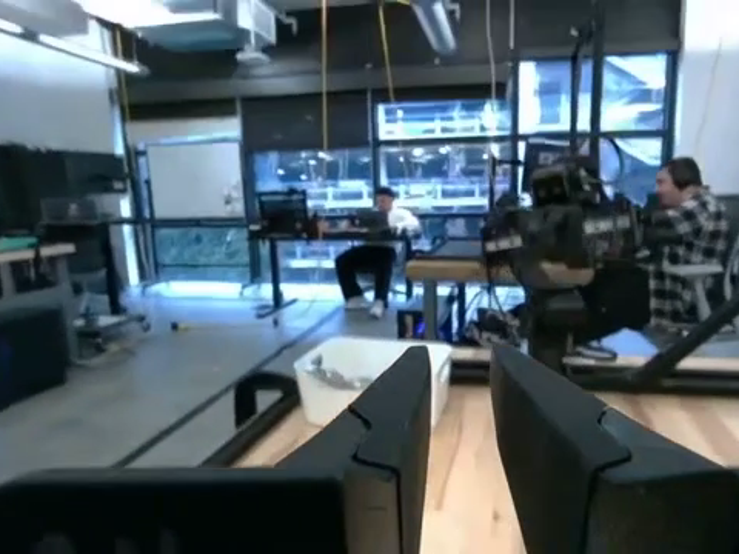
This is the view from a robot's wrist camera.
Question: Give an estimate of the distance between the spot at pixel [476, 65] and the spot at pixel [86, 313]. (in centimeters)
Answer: Around 400.0 cm.

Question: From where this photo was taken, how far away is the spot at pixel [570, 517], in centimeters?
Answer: Around 6.2 cm.

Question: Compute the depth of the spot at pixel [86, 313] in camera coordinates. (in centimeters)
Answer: Around 421.8 cm.

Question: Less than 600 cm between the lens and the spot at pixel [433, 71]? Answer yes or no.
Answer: Yes.

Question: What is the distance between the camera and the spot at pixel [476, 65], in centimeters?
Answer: Around 459.4 cm.

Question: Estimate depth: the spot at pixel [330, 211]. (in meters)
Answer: Around 4.930 m.

